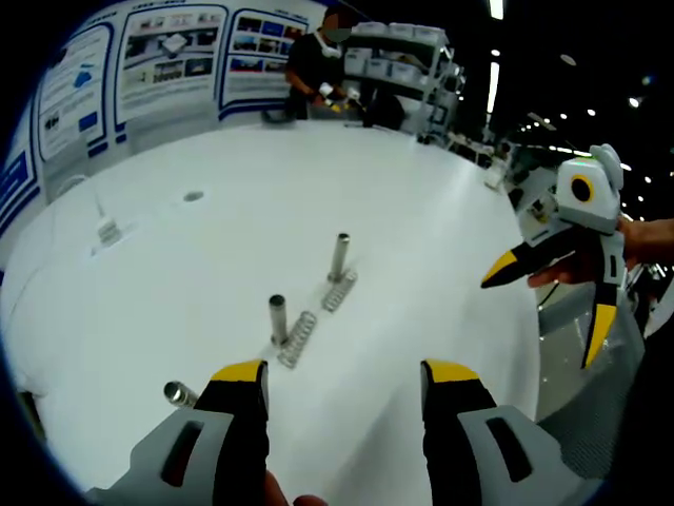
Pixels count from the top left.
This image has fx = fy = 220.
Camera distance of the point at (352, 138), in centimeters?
The camera is 85.6 cm from the point at (352, 138).

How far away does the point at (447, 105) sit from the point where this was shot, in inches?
Close to 93.6 in.

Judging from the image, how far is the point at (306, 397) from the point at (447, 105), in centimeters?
~354.2 cm

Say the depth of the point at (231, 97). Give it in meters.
It's about 1.515 m away.

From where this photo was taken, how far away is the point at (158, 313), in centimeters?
Estimated at 16.1 cm.

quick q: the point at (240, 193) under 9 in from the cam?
no

